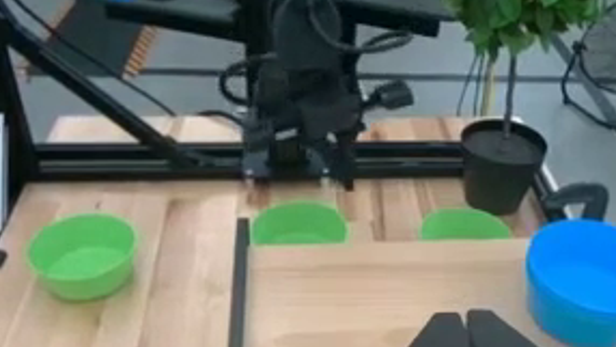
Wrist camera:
Find out if point (7, 324) is farther than 600 millimeters from the camera
Return JSON. -> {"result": true}
Can you tell how far point (203, 134) is from the camera in millimeters? Return JSON. -> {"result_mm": 1093}
the depth at point (591, 82) in millimeters? Return JSON. -> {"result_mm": 3013}
Is the gap between the camera and point (446, 244) smaller than 2000 millimeters? Return JSON. -> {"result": true}
What is the distance between point (552, 207) and point (591, 82), measured point to point in millimeters? Return JSON. -> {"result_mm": 2327}
Checking: how far is point (612, 89) from point (203, 134) in millimeters? Return JSON. -> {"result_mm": 2223}
Where along the depth axis is point (341, 87), counting from the camera in millimeters? Return JSON. -> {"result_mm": 698}
